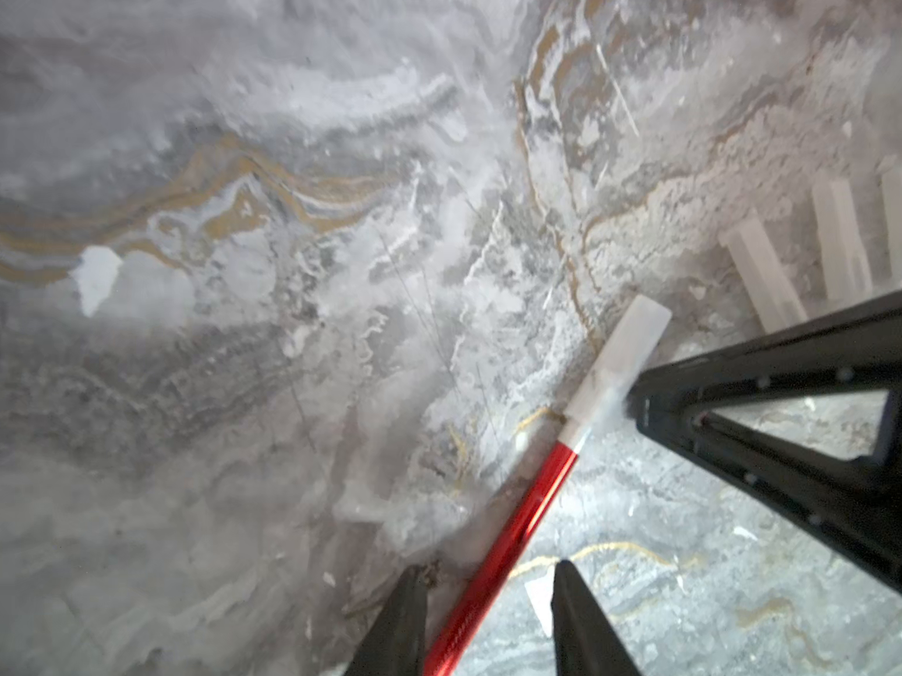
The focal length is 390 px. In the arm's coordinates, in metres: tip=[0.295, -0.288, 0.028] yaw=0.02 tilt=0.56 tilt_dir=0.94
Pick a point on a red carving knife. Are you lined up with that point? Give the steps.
Red carving knife: pixel (509, 531)
Spot straight below the gripper: (473, 551)
Gap right in the image ≈ 0.010 m
Gap up in the image ≈ 0.005 m
Image right, in the arm's axes = (cos(yaw), sin(yaw)) = (cos(0.02), sin(0.02)) = (1.000, 0.020)
Image up, in the arm's axes = (-sin(yaw), cos(yaw)) = (-0.020, 1.000)
Move = gap right · image right + gap up · image up = 0.010 · (1.000, 0.020) + 0.005 · (-0.020, 1.000) = (0.010, 0.005) m
Target = tip + move = (0.295, -0.288) + (0.010, 0.005) = (0.305, -0.283) m
Length of the move = √(0.010² + 0.005²) = 0.011 m
Lined up (within 0.02 m)? 0.011 < 0.02, so yes
